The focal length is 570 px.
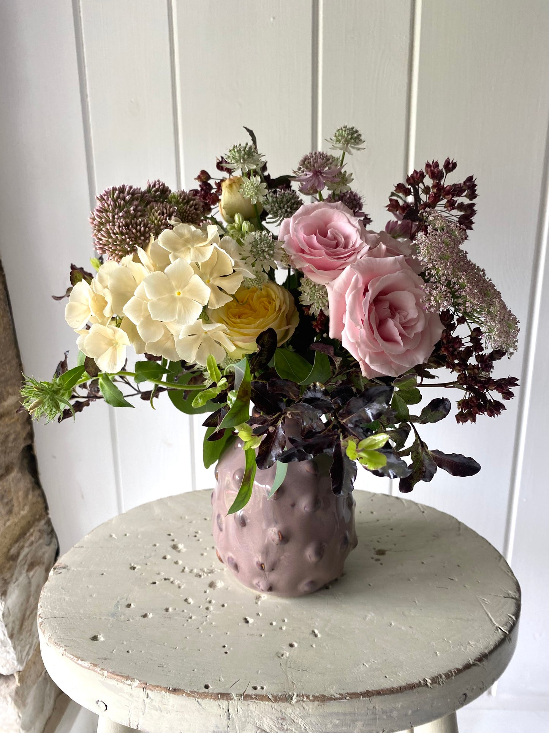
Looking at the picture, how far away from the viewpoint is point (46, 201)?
95 cm

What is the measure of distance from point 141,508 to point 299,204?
1.67 ft

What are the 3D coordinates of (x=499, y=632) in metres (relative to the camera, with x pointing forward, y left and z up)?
(0.57, -0.23, -0.27)

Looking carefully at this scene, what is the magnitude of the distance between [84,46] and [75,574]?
78cm

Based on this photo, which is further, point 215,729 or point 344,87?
point 344,87

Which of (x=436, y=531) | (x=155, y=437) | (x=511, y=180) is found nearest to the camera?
(x=436, y=531)

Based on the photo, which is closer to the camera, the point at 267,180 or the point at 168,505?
the point at 267,180

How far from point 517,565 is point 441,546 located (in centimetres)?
45

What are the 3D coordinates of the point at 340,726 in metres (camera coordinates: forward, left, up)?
(0.49, -0.06, -0.31)

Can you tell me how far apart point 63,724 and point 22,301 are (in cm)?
78

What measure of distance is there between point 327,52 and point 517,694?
1235 mm

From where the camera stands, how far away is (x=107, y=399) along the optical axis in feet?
1.76

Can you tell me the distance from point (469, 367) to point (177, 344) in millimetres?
257

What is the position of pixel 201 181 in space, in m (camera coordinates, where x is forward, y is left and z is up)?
(0.60, 0.08, 0.20)

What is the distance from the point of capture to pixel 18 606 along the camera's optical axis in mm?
935

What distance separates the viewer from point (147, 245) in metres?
0.51

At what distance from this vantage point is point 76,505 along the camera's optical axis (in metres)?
1.11

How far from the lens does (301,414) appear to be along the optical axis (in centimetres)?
49

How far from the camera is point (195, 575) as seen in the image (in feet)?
2.24

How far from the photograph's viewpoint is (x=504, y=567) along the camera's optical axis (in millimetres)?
685

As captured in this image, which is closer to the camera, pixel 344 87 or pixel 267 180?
pixel 267 180

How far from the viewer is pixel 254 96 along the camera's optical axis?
893mm

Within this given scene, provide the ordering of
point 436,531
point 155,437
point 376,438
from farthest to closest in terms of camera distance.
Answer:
point 155,437 → point 436,531 → point 376,438
